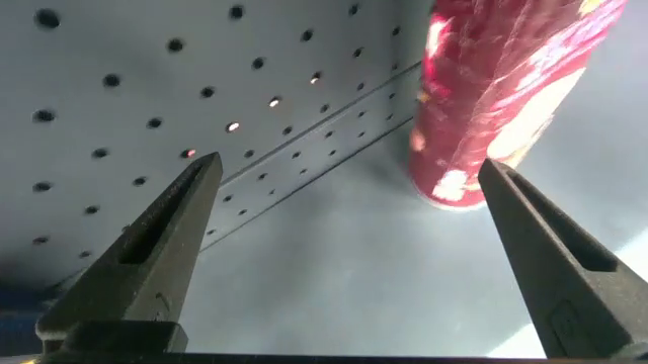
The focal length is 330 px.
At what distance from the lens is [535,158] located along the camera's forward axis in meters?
0.229

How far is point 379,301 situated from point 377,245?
0.035 metres

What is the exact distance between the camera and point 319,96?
0.606 feet

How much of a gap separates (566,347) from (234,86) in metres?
0.146

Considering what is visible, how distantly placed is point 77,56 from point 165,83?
2.9cm

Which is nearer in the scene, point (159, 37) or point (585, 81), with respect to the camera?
point (159, 37)

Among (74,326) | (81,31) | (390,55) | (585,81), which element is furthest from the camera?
(585,81)

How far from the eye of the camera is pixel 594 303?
0.228 feet

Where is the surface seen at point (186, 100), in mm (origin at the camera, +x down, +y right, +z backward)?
(-38, -58, -140)

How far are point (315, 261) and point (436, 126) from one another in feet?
0.360

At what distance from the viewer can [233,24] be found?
0.127m

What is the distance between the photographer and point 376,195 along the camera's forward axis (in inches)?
9.02

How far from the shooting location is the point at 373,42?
17.5 centimetres

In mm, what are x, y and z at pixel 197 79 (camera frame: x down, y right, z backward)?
(-45, -52, -136)

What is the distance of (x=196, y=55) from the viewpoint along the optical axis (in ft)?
0.420

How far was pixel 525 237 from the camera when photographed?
95mm

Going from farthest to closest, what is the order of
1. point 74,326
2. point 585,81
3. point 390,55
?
point 585,81 > point 390,55 > point 74,326

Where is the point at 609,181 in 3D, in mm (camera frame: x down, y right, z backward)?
(-6, 188, -217)

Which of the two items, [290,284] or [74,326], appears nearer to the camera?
[74,326]

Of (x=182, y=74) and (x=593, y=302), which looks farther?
(x=182, y=74)

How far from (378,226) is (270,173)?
78 millimetres

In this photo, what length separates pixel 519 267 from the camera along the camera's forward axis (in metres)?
0.098

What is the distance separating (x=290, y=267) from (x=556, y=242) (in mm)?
159
